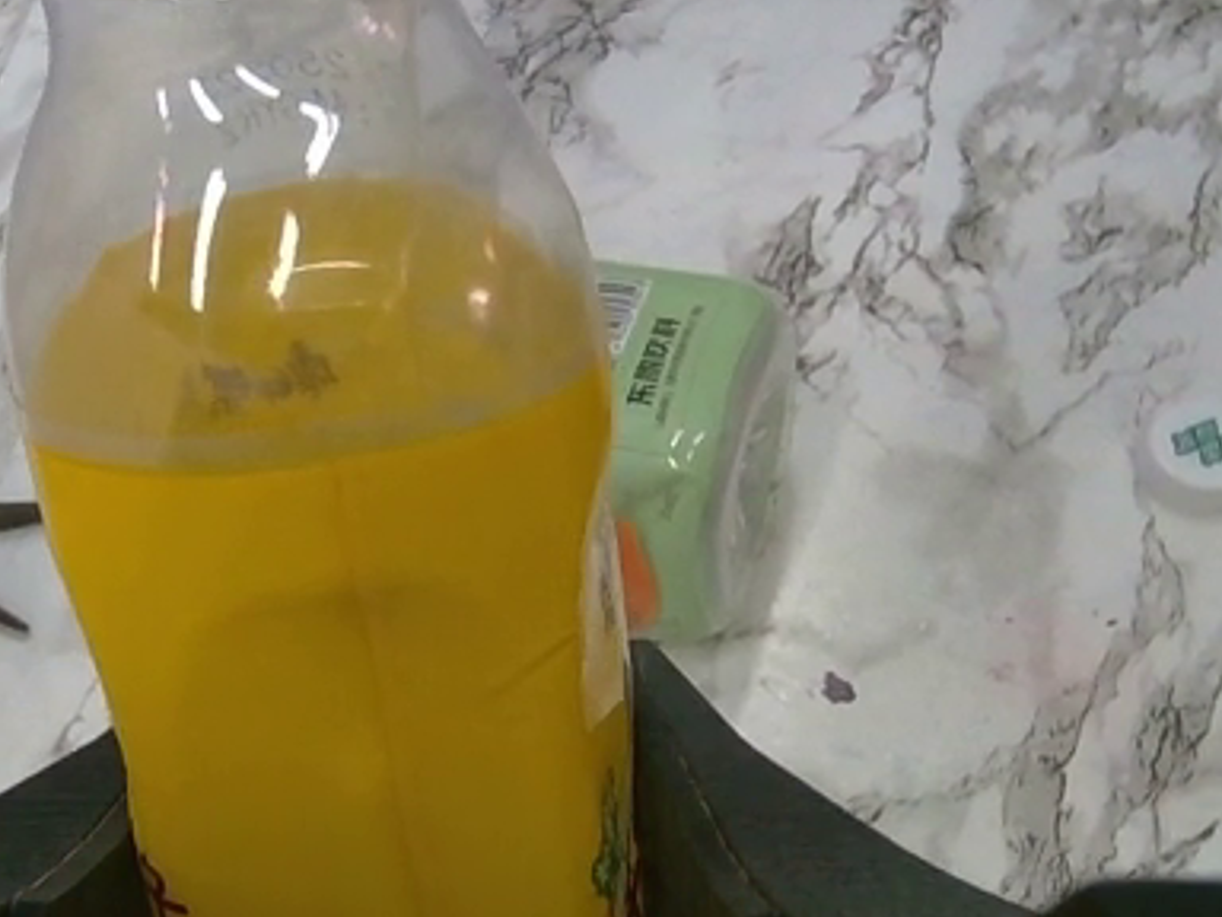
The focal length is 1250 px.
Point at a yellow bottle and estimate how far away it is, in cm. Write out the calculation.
Pixel: (358, 689)
Endpoints: (48, 529), (610, 458)
Size in the image = √((610 - 48)² + (529 - 458)²) = 566 px
Actual size ≈ 3.9 cm
Distance = focal length · actual size / size in the image = 1250 · 3.9 / 566 = 8.6 cm
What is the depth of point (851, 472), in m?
0.359
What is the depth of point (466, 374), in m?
0.078
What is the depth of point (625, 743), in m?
0.101
